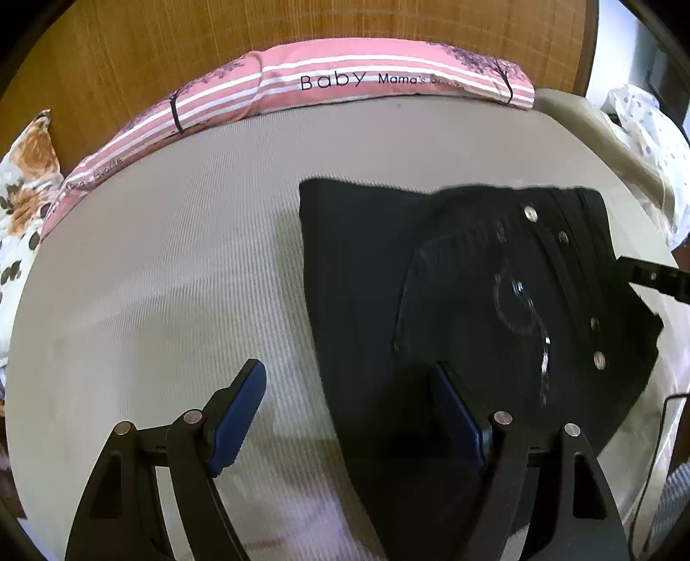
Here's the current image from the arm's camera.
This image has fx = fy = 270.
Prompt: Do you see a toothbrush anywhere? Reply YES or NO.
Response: NO

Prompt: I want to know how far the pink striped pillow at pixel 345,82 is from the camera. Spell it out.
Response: twenty-nine centimetres

